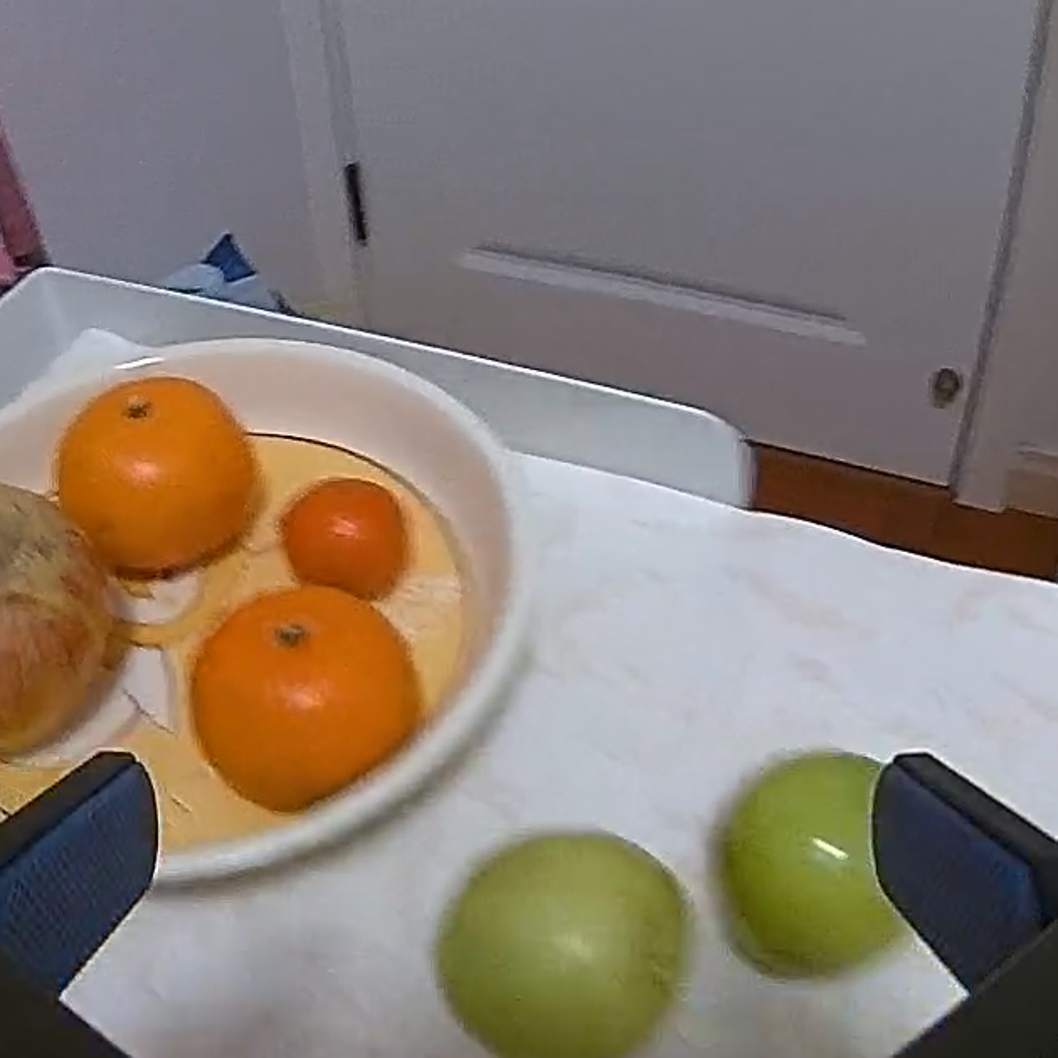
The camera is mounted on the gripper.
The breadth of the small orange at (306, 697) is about 5.7cm.
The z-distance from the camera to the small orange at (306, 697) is 29.2cm.
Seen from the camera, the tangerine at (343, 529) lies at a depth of 35.2cm.
